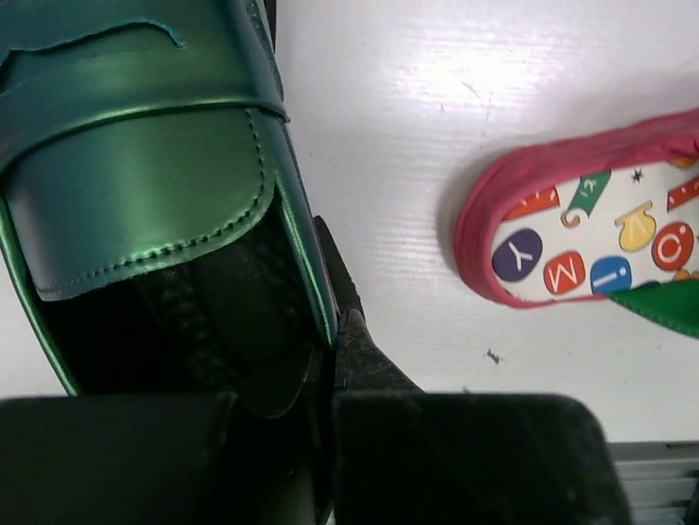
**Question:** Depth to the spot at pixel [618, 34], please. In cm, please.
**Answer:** It's 21 cm away.

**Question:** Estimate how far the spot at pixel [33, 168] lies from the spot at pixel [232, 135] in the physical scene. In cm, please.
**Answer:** That's roughly 4 cm.

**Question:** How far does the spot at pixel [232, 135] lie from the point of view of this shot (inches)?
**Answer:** Looks like 4 in.

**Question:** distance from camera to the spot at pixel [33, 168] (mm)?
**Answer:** I'd say 86 mm.

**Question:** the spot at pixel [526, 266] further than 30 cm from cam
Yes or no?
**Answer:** no

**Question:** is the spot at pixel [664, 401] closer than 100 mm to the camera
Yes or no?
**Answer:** no

